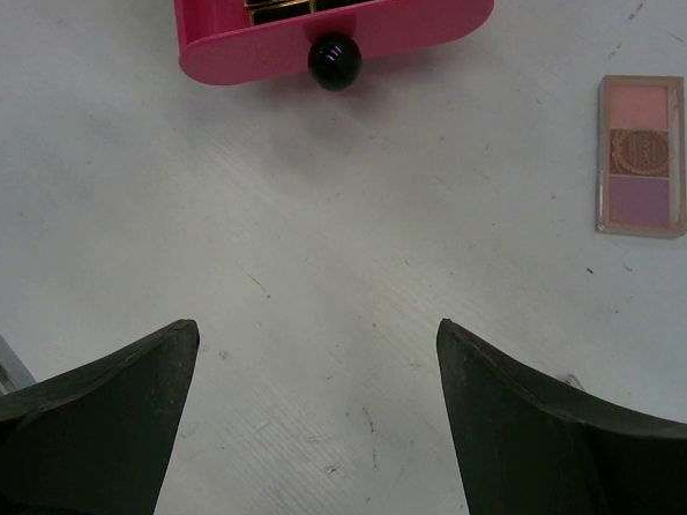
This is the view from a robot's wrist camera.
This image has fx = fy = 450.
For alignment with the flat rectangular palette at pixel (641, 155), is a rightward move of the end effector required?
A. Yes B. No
A. Yes
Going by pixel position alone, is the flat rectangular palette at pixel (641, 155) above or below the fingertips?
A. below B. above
B. above
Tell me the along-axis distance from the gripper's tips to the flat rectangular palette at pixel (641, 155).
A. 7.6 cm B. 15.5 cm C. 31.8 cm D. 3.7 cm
B. 15.5 cm
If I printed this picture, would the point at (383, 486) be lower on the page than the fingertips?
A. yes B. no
A. yes
